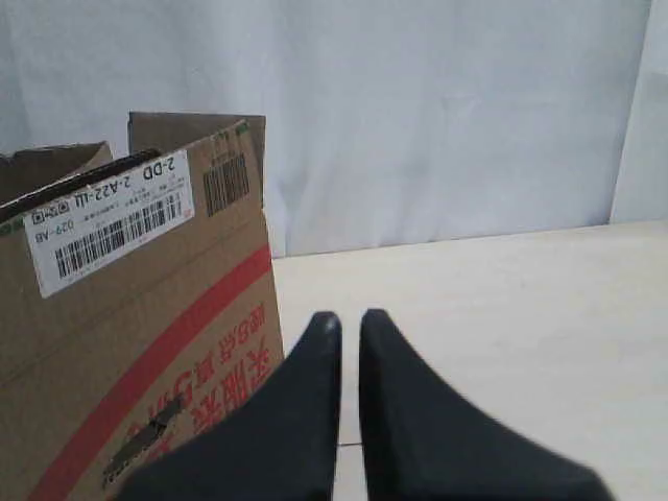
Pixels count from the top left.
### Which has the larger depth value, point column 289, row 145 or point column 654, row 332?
point column 289, row 145

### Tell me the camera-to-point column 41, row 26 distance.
60.8 cm

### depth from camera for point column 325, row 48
62.4 cm

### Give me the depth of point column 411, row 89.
64.6 cm

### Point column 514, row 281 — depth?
60.8 cm

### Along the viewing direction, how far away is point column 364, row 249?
73.3 cm

